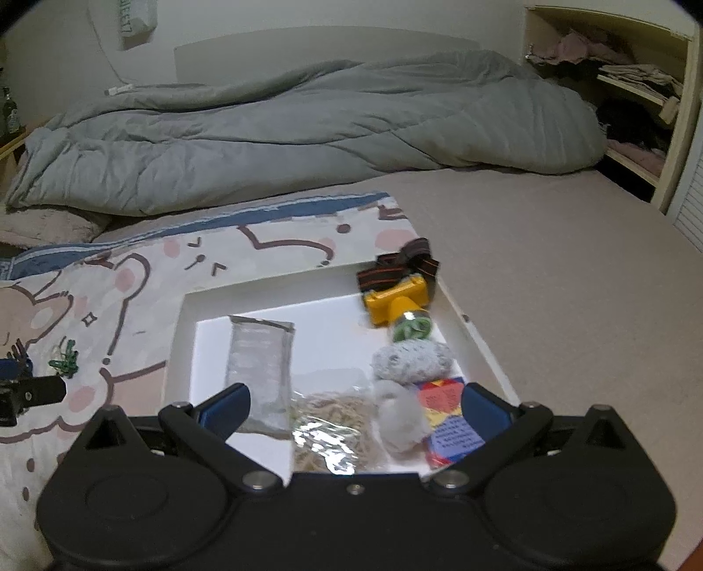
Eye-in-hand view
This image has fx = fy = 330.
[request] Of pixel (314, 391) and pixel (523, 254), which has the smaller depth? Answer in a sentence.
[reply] In the depth comparison of pixel (314, 391) and pixel (523, 254), the closer one is pixel (314, 391).
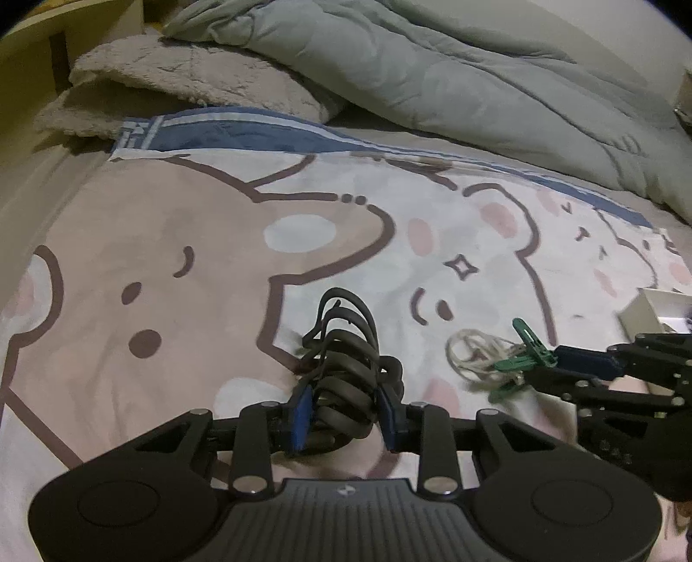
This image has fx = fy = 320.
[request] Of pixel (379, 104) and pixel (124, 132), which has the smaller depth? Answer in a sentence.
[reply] In the depth comparison of pixel (379, 104) and pixel (124, 132), the closer one is pixel (124, 132).
